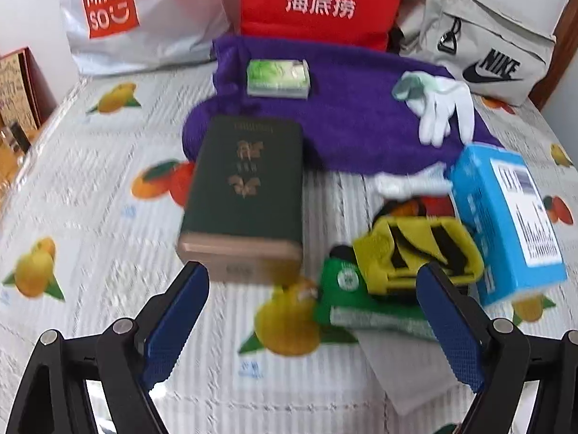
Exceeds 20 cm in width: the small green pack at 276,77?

No

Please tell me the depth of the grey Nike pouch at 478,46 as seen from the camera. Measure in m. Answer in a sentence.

The grey Nike pouch at 478,46 is at a depth of 0.381 m.

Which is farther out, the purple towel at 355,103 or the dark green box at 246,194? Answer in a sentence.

As for the purple towel at 355,103 and the dark green box at 246,194, the farther away is the purple towel.

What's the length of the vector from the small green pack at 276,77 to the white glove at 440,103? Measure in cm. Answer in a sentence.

From the small green pack at 276,77 to the white glove at 440,103 it is 20.4 cm.

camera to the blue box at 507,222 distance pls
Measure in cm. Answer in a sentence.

The range from the camera to the blue box at 507,222 is 21.3 cm.

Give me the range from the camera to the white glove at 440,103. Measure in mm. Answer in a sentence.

The camera sees the white glove at 440,103 at a depth of 326 mm.

